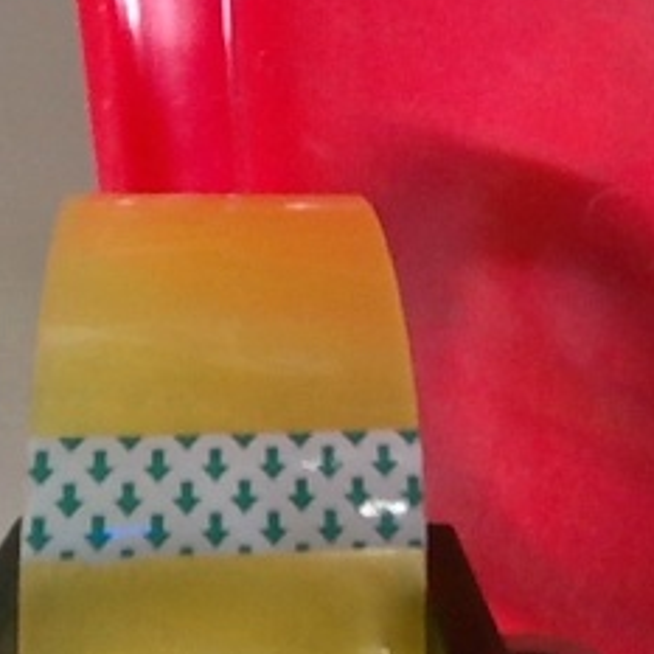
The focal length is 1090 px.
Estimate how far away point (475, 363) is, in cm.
23.7
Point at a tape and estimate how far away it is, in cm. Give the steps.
Location: (225, 574)
Endpoints: (23, 524), (422, 524)
Apparent size = 422 − 23 = 399 px
Physical size ≈ 4.9 cm
Depth = focal length × physical size / apparent size = 1090 × 4.9 / 399 = 13.4 cm
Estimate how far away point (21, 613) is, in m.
0.128
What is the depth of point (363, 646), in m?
0.130
